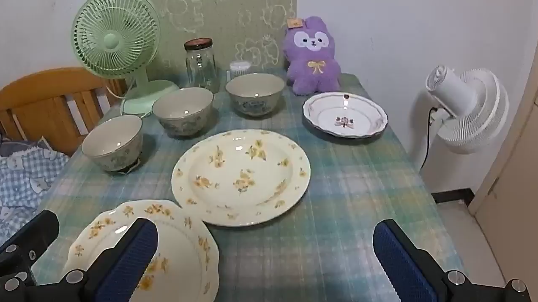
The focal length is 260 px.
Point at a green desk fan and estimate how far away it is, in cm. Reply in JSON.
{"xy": [115, 30], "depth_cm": 43.2}
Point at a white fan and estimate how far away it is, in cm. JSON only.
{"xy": [469, 119], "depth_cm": 57.0}
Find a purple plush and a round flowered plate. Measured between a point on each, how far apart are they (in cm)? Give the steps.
Purple plush: at (314, 70), depth ≈ 59.8 cm
Round flowered plate: at (239, 178), depth ≈ 40.1 cm
Offset across the image ≈ 28.2 cm
Depth offset = 59.8 − 40.1 = 19.7 cm
Total distance = √(offset across the image² + depth offset²) = √(28.2² + 19.7²) = 34.4 cm
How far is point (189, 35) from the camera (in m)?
0.680
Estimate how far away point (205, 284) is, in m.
0.245
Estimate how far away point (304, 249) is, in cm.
30.3
